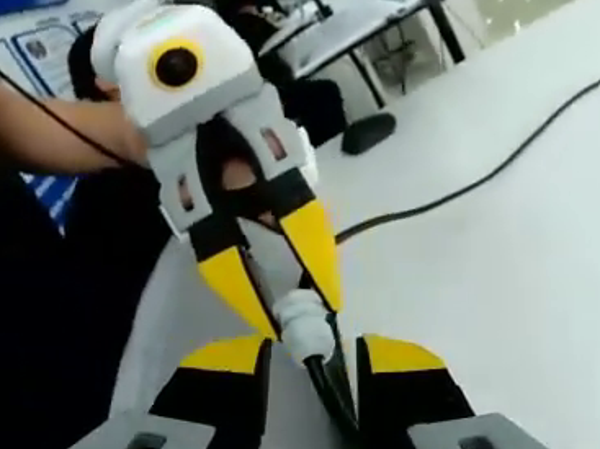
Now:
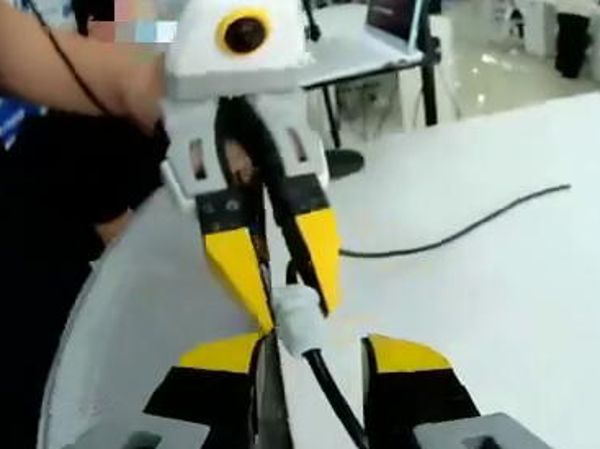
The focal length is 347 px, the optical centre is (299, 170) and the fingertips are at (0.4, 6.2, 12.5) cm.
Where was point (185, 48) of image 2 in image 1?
[132, 101]
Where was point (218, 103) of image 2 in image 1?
[196, 132]
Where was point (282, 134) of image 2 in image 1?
[257, 139]
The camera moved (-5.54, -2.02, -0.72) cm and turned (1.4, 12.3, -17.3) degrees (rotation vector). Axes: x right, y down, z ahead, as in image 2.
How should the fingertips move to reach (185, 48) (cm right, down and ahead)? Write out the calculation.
Same point in image 1: (132, 101)
Lens distortion: too large to triangulate
Depth: about 15.6 cm
Right of the camera: about -5.6 cm
Down from the camera: about -6.0 cm
Offset = (right, down, depth) - fingertips = (-5.6, -6.0, 15.6) - (0.4, 6.2, 12.5) = (-6.0, -12.2, 3.1) cm
Would closing now pinch that exact spot? no
